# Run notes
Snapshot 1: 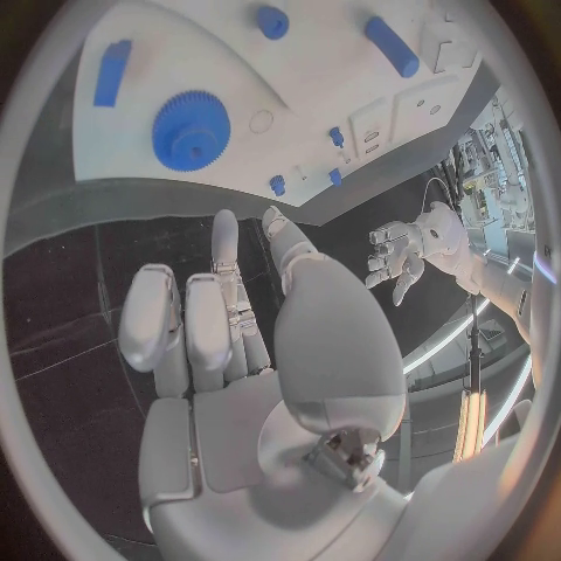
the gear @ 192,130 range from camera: 78 millimeters
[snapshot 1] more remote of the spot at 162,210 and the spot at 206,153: the spot at 162,210
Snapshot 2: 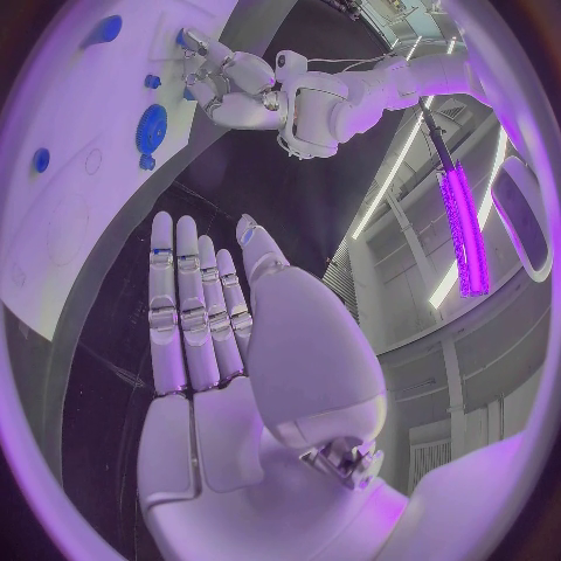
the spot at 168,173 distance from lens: 279 millimeters
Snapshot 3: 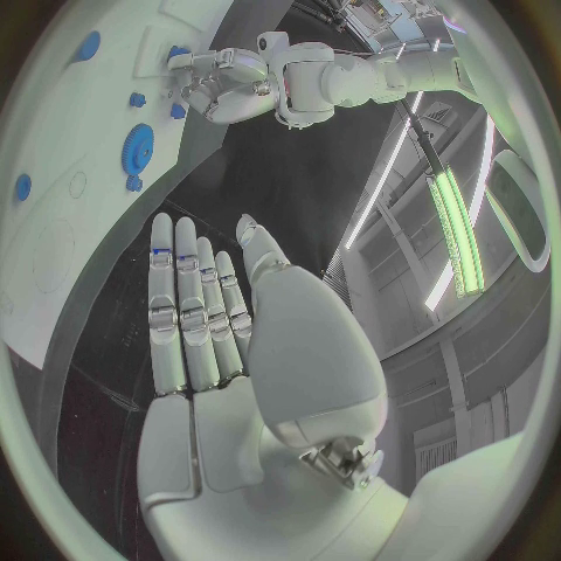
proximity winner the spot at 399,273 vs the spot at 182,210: the spot at 182,210
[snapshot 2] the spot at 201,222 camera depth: 792 millimeters
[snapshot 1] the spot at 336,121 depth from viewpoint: 141 millimeters
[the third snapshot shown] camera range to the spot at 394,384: 1362 millimeters
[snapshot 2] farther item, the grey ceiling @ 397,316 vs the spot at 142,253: the grey ceiling @ 397,316
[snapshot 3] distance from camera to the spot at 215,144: 529 millimeters
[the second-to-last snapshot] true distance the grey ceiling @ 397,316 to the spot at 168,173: 2795 millimeters
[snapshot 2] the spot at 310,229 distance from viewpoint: 1100 millimeters
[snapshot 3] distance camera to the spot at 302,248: 1131 millimeters
